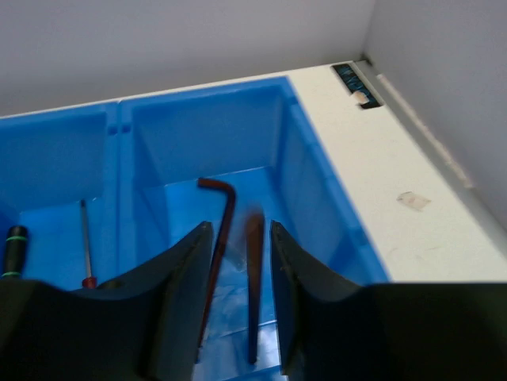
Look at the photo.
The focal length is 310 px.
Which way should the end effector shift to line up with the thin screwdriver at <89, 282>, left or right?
left

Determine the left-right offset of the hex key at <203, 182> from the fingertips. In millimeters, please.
50 to the left

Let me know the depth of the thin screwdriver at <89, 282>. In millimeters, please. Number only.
273

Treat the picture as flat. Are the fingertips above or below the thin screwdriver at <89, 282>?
above

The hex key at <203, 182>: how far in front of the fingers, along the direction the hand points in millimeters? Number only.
144

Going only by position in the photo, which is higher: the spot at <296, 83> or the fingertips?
the spot at <296, 83>

